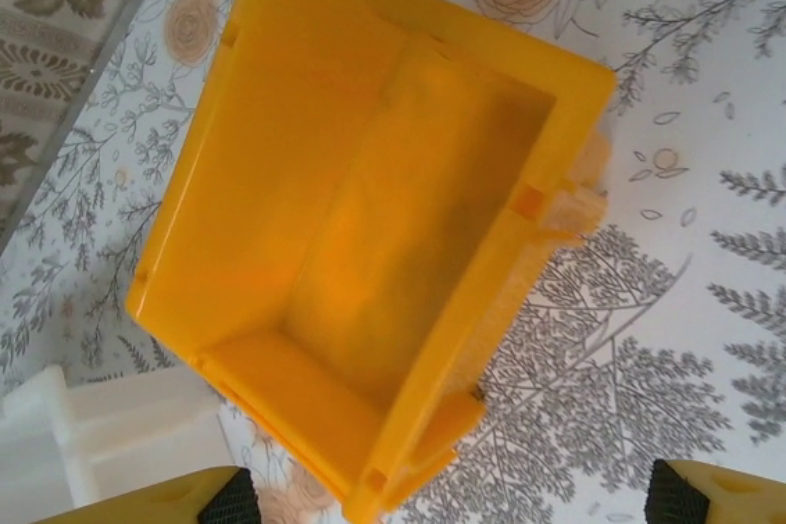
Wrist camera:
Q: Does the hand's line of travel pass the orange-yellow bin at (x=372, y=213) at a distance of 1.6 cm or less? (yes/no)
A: no
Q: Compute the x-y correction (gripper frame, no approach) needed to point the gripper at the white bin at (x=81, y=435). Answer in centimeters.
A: left: 14.8 cm and down: 7.7 cm
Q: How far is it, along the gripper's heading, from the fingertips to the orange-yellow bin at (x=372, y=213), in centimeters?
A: ~16.0 cm
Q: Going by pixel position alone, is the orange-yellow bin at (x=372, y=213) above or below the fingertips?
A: above
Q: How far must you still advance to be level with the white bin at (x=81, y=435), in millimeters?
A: ~102 mm
